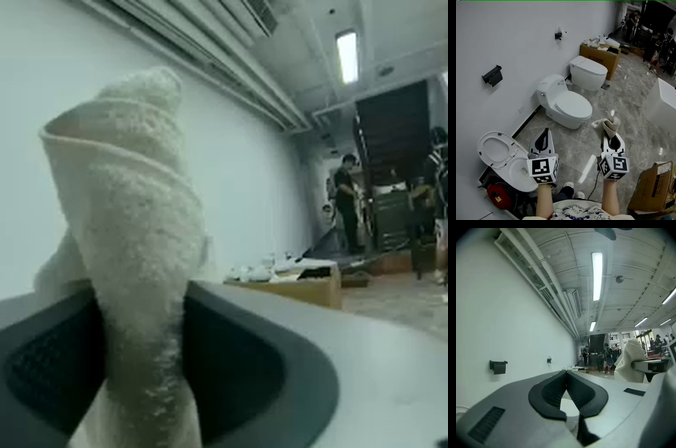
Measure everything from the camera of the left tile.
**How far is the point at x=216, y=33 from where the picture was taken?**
1.9 m

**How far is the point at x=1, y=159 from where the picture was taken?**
0.9 m

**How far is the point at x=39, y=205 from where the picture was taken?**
1.1 m

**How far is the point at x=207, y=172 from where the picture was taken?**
2.5 m

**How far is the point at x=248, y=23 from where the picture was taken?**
2.0 m

